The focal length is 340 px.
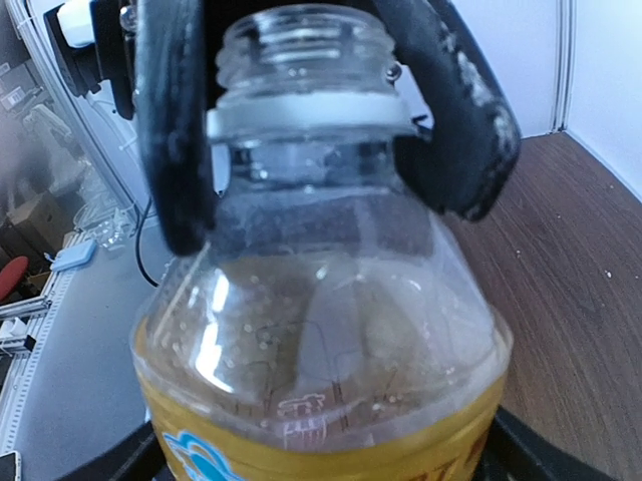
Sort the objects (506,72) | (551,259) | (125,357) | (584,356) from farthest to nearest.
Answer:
(506,72), (125,357), (551,259), (584,356)

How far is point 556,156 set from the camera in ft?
1.785

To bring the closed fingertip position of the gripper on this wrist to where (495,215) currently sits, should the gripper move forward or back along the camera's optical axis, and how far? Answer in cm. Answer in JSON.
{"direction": "forward", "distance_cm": 39.0}

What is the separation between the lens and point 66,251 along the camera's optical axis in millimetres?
707

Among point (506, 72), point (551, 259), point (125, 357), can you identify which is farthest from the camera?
point (506, 72)

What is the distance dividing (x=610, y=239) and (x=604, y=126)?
0.280 m

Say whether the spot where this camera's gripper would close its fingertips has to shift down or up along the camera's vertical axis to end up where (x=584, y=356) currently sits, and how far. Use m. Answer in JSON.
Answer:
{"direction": "down", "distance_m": 0.080}

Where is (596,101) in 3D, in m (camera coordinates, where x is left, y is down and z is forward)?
(-0.541, -0.273, 0.492)

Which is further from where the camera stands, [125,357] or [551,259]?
[125,357]

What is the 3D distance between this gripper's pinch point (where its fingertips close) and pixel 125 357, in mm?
495

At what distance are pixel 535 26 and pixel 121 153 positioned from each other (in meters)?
0.884

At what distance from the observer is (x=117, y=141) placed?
587 millimetres

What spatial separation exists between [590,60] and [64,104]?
1038 mm

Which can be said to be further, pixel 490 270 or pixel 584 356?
pixel 490 270

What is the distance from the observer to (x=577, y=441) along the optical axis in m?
0.236

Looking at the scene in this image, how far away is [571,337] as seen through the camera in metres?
0.316

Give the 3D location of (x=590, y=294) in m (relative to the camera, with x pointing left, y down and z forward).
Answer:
(-0.341, 0.072, 0.343)

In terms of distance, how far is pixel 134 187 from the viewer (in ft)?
2.186

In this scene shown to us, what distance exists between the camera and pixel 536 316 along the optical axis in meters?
0.351

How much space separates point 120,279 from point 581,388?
75.8cm

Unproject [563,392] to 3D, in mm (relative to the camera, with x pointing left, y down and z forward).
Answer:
(-255, 166, 278)

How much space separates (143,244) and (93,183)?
428 mm

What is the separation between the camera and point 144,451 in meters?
0.060

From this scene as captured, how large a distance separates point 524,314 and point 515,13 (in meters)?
0.552

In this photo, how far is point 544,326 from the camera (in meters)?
0.339

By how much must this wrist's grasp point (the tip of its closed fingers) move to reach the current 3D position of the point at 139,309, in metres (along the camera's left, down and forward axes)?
(0.319, 0.067, 0.423)

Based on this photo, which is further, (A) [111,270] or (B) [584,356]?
(A) [111,270]
